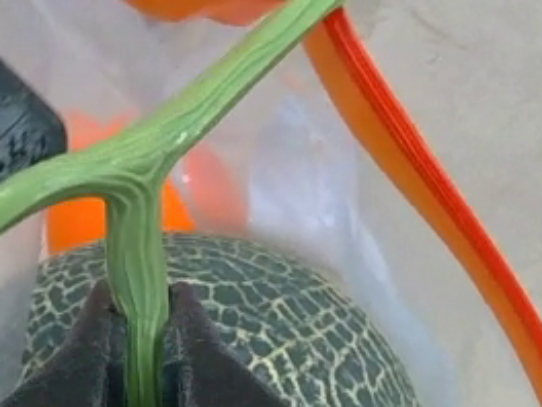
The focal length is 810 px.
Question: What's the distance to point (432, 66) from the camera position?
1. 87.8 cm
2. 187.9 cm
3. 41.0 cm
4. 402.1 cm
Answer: 3

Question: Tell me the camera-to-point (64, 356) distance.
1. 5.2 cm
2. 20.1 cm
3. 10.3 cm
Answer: 3

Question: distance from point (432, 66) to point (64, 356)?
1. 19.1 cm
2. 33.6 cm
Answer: 2

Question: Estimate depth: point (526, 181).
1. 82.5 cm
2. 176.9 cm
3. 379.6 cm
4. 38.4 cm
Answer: 4

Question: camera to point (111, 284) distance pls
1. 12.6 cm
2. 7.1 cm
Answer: 1

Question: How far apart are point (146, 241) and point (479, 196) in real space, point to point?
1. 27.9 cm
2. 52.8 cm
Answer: 1

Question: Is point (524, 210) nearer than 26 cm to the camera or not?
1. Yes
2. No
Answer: 2

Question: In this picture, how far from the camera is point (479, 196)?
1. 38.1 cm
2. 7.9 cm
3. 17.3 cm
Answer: 1

